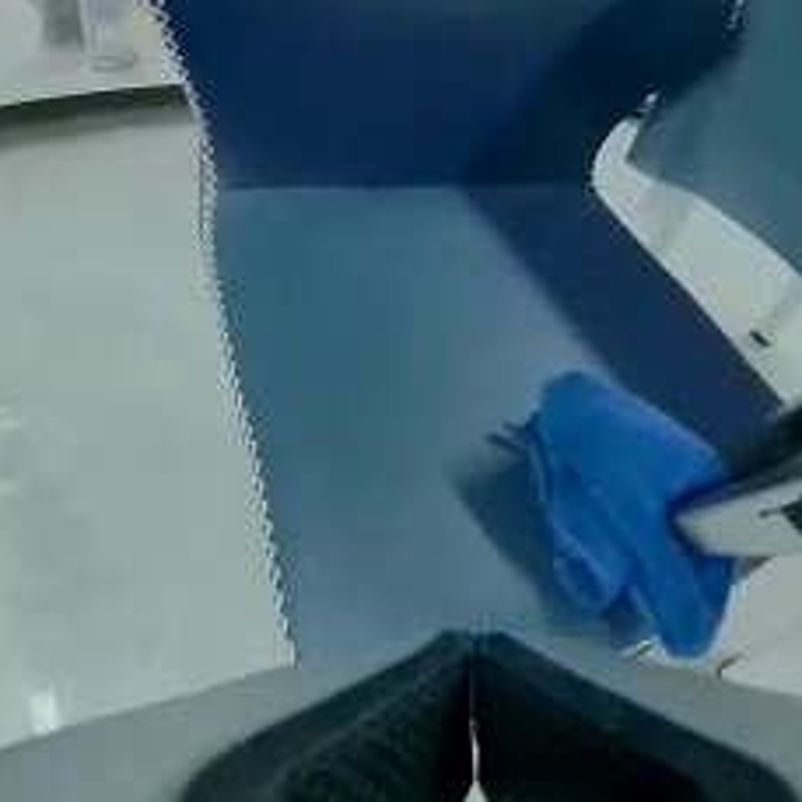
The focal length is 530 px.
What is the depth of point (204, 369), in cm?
78.8
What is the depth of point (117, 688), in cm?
49.4
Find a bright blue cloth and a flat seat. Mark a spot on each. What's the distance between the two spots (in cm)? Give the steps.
Bright blue cloth: at (618, 502), depth ~ 23.7 cm
Flat seat: at (404, 369), depth ~ 31.4 cm
Offset across the image ~ 12.5 cm
Depth offset = 31.4 - 23.7 = 7.7 cm
Straight-line distance = sqrt(offset across the image**2 + depth offset**2) = sqrt(12.5**2 + 7.7**2) = 14.7 cm
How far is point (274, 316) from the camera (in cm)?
31.6
